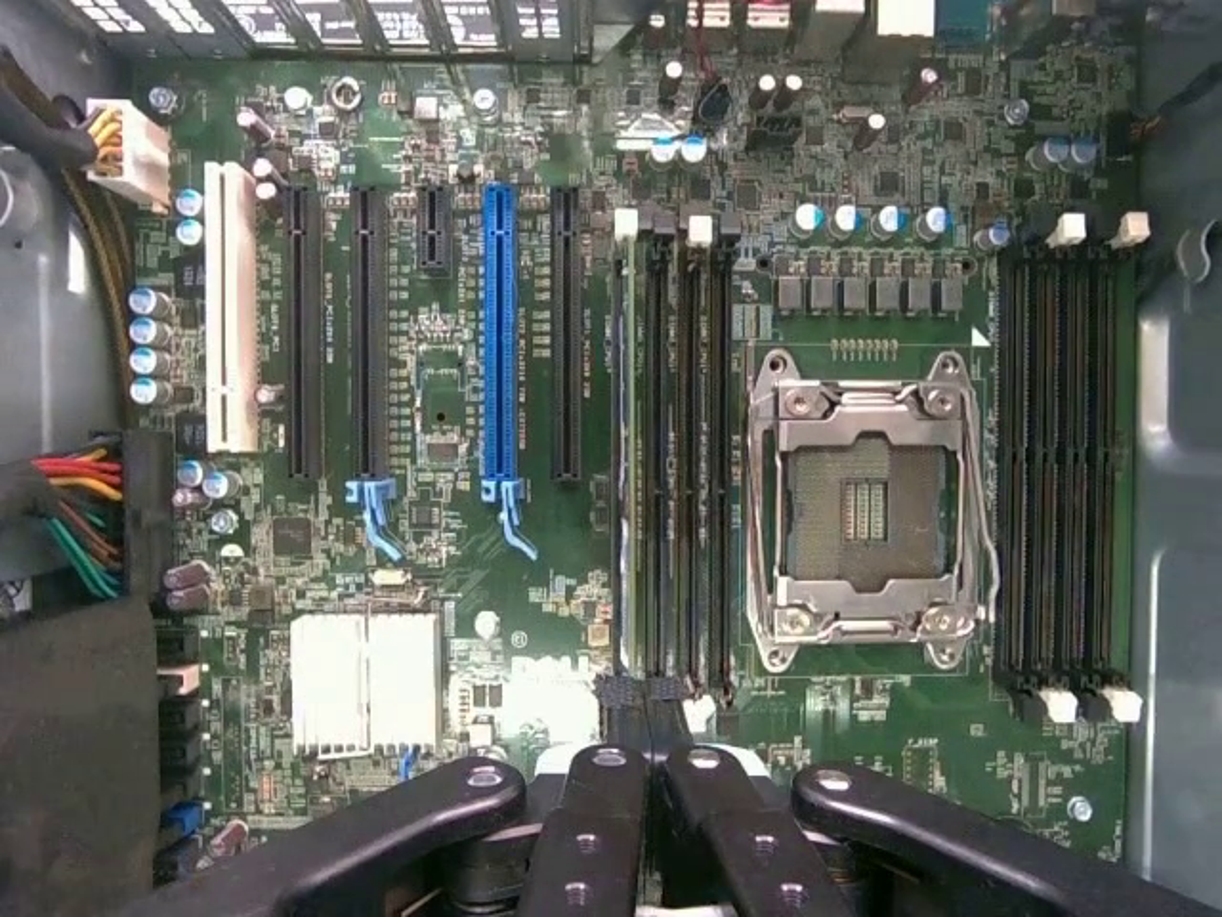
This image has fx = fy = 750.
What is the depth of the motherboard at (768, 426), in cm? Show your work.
True span ≈ 31.9 cm
Endpoints: (144, 416), (1131, 432)
Span in pixels = √((1131 − 144)² + (432 − 416)²) = 987 px
Depth = focal length × true span / span in pixels = 750 × 31.9 / 987 = 24.2 cm
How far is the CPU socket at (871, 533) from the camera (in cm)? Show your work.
True span ≈ 8.3 cm
Endpoints: (871, 381), (871, 642)
Span in pixels = 642 − 381 = 261 px
Depth = focal length × true span / span in pixels = 750 × 8.3 / 261 = 23.9 cm
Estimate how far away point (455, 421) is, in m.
0.239
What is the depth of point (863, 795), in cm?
9.8
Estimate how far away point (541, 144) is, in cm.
23.8
